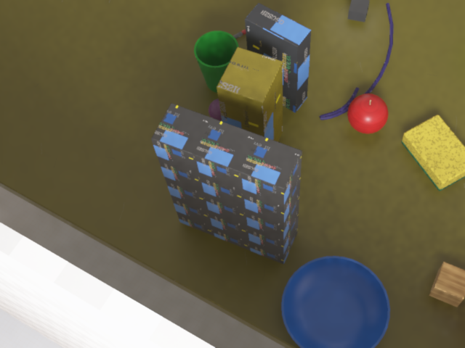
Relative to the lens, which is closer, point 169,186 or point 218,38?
point 169,186

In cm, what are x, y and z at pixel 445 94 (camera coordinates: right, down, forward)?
(35.0, -13.1, 116.6)

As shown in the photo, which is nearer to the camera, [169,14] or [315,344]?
[315,344]

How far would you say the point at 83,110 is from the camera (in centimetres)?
119.7

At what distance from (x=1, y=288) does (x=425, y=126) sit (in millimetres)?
684

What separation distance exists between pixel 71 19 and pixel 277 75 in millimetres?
489

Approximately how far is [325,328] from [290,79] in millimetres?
376

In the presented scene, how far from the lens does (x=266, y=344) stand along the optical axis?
170.5 centimetres

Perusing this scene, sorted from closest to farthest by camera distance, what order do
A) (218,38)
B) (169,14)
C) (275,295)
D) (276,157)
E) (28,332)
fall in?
1. (276,157)
2. (275,295)
3. (218,38)
4. (169,14)
5. (28,332)

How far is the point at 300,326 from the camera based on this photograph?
1004mm

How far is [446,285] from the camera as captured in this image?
3.235ft

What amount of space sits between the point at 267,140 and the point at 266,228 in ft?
0.516

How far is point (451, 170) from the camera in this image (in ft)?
3.521

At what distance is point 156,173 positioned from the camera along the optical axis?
3.729ft

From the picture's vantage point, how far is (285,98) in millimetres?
1150

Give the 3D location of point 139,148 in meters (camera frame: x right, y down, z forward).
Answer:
(-0.152, -0.042, 1.159)

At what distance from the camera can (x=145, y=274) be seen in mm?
1801

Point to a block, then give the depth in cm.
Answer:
(449, 285), 98.6 cm
